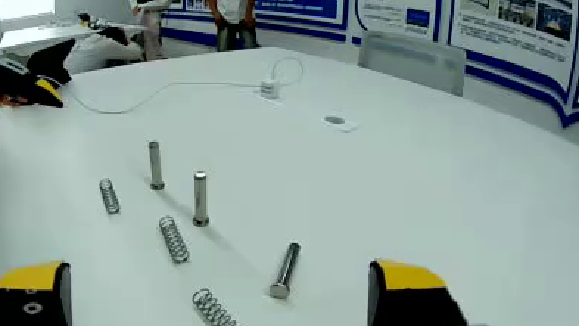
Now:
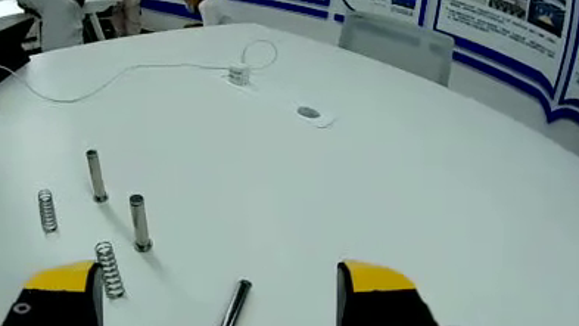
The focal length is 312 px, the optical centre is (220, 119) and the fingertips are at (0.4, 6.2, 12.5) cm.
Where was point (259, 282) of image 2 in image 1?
[304, 248]
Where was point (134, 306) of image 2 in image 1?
[197, 267]
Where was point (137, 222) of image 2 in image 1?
[199, 199]
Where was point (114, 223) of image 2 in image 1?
[171, 205]
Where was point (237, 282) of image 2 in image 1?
[288, 245]
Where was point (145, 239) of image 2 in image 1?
[203, 216]
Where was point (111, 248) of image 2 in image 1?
[174, 222]
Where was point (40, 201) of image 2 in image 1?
[101, 189]
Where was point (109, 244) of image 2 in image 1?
[172, 218]
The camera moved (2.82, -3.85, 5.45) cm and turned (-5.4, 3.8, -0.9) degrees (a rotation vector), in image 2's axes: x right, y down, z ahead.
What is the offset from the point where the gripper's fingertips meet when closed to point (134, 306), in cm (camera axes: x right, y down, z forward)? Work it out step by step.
In image 1: (197, 267)
Lens distortion: too large to triangulate
Depth by eye ≈ 20.0 cm
Right of the camera ≈ -6.5 cm
Down from the camera ≈ 14.2 cm
From the fingertips = (right, down, depth) − fingertips = (-6.5, 14.2, 20.0) − (0.4, 6.2, 12.5) = (-6.9, 8.0, 7.5) cm
Between the fingers? no
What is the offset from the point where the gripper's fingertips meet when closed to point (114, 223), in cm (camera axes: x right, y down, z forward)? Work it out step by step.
In image 1: (171, 205)
Lens distortion: too large to triangulate
Depth by eye ≈ 27.6 cm
Right of the camera ≈ -10.3 cm
Down from the camera ≈ 10.0 cm
From the fingertips = (right, down, depth) − fingertips = (-10.3, 10.0, 27.6) − (0.4, 6.2, 12.5) = (-10.7, 3.8, 15.1) cm
Between the fingers? no
